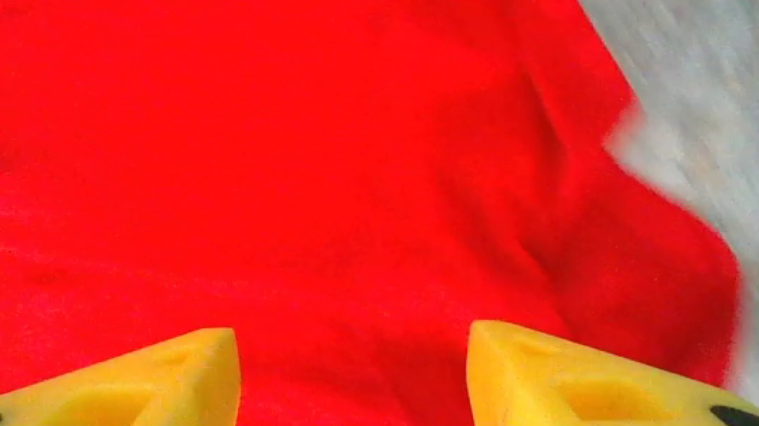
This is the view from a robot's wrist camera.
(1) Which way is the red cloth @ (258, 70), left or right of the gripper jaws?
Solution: left
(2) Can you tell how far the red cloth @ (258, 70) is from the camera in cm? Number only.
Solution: 22.5
